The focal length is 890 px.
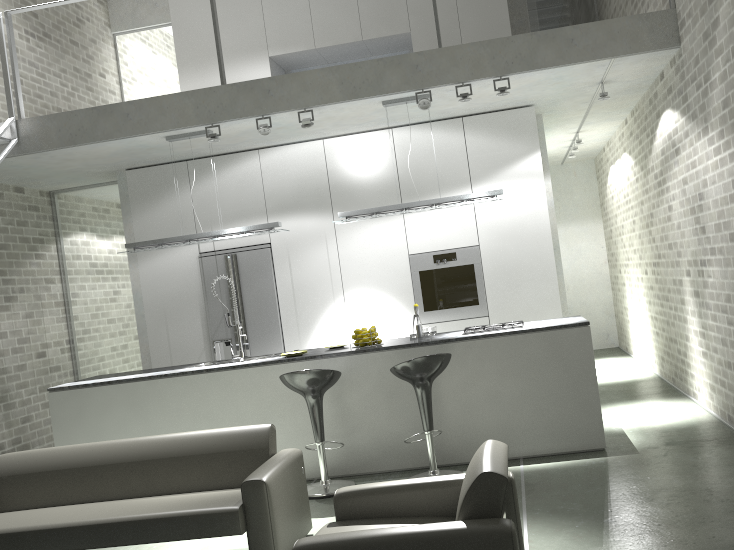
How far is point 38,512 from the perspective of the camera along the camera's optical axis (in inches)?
204

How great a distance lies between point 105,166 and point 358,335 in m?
3.46

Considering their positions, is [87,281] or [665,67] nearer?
[665,67]

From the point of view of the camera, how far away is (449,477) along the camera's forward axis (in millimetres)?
4019

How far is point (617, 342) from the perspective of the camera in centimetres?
1396

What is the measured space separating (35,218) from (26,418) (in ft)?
7.15

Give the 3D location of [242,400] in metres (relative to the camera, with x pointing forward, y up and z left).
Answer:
(7.07, -1.00, 0.99)

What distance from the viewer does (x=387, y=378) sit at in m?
6.88

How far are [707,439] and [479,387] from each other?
1724mm

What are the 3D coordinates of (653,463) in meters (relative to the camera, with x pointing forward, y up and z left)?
(6.01, -1.29, -1.96)

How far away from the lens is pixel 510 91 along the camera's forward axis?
7.81 metres

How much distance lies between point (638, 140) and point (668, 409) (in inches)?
121

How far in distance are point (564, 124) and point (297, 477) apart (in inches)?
247

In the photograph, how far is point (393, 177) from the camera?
8779mm

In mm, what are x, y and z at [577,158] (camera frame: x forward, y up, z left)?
(13592, 1790, -3237)

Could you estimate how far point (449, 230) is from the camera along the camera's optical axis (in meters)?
8.69

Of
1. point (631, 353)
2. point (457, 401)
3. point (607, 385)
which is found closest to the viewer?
point (457, 401)

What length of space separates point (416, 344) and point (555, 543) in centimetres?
249

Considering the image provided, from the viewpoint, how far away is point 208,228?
29.8 feet

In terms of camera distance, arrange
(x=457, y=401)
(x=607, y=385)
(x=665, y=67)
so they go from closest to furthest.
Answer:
(x=457, y=401)
(x=665, y=67)
(x=607, y=385)

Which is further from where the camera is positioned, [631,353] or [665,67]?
[631,353]

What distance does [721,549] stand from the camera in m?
4.14
